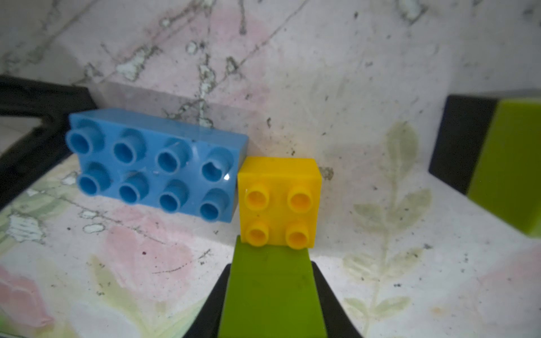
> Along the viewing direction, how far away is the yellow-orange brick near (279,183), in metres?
about 0.073 m
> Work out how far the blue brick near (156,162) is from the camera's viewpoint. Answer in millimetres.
about 69 mm
